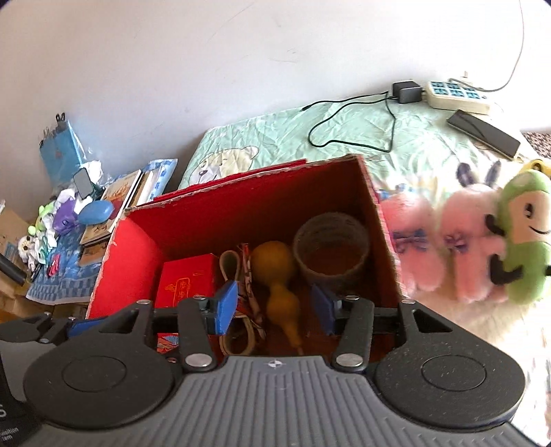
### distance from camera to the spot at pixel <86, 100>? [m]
0.551 metres.

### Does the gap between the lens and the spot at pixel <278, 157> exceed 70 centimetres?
No.

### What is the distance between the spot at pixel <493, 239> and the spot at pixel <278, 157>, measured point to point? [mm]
392 millimetres.

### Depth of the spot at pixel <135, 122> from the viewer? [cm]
63.3 centimetres.

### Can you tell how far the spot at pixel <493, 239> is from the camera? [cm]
18.1 centimetres.

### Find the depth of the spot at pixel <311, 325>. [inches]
10.5 inches.

